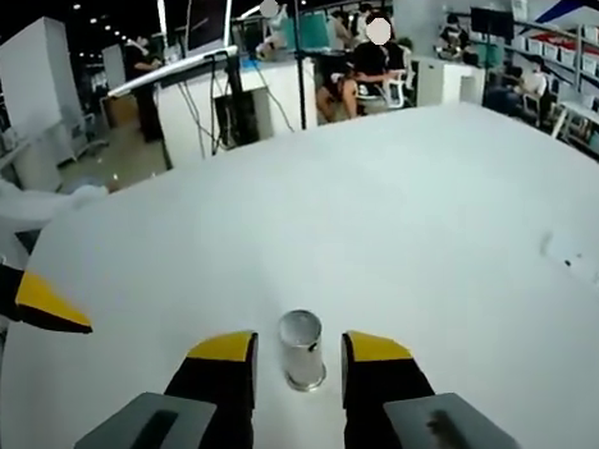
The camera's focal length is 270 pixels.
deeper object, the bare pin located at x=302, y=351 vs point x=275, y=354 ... point x=275, y=354
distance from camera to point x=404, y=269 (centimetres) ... 21
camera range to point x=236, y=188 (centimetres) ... 34
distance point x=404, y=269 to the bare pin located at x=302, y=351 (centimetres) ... 14
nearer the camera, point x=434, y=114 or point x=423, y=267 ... point x=423, y=267
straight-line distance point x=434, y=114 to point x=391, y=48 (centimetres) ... 189
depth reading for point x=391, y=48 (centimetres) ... 190
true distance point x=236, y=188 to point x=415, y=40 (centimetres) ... 500
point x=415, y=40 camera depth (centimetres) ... 360
